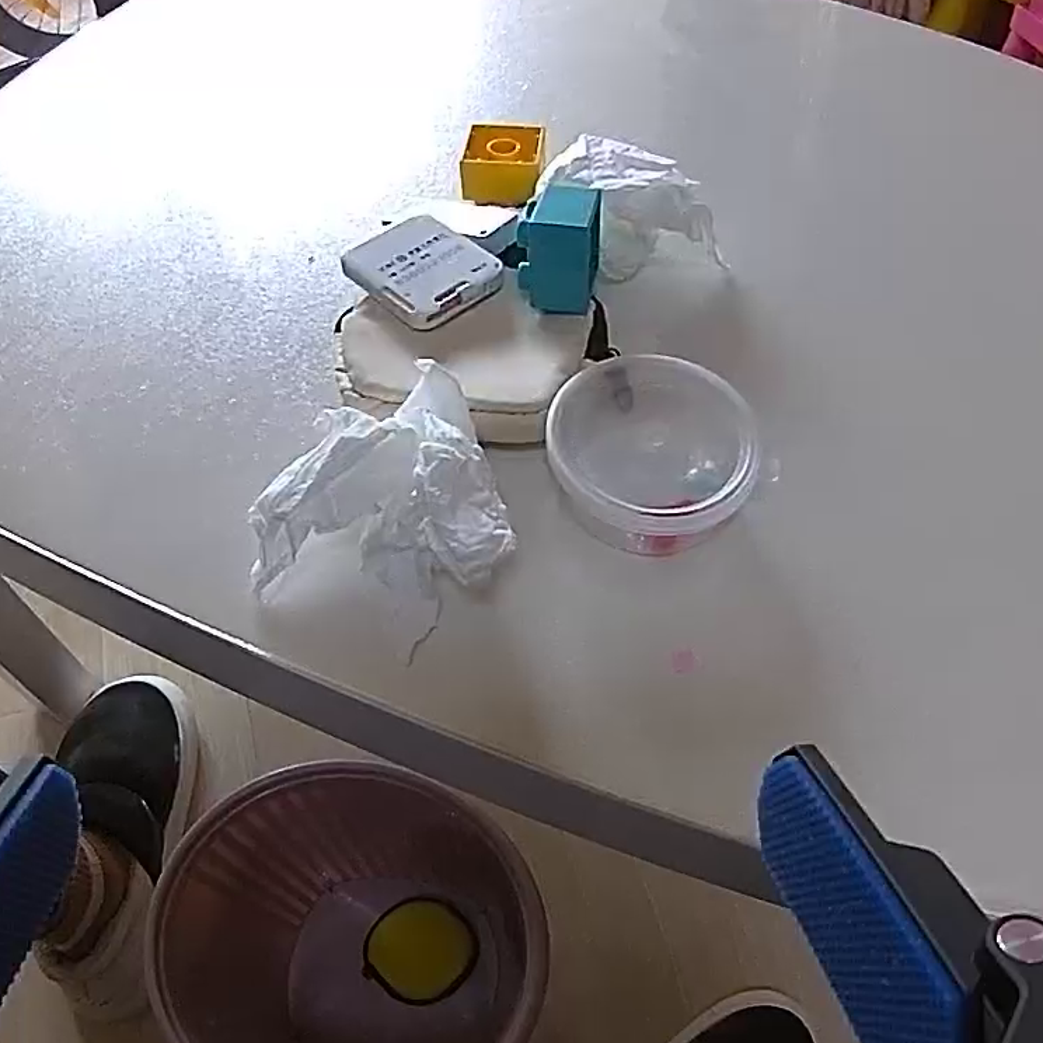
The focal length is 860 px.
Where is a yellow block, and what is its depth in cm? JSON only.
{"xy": [501, 163], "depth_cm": 31.3}
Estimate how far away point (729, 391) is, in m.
0.23
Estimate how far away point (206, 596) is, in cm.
24.3
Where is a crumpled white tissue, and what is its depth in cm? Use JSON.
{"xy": [386, 494], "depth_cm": 22.8}
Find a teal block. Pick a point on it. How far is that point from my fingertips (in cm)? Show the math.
Where the fingertips would meet: pixel (422, 764), depth ≈ 12.9 cm
Teal block: pixel (561, 251), depth ≈ 25.5 cm
Ahead = object depth - fingertip depth = 25.5 - 12.9 = 12.6 cm
Right of the fingertips ≈ 4.4 cm
Down from the fingertips ≈ -12.2 cm
Total distance = sqrt(ahead^2 + right^2 + down^2) = sqrt(12.6^2 + 4.4^2 + (-12.2)^2) = 18.1 cm
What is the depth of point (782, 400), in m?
0.26
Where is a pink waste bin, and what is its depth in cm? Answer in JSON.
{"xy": [346, 952], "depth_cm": 56.5}
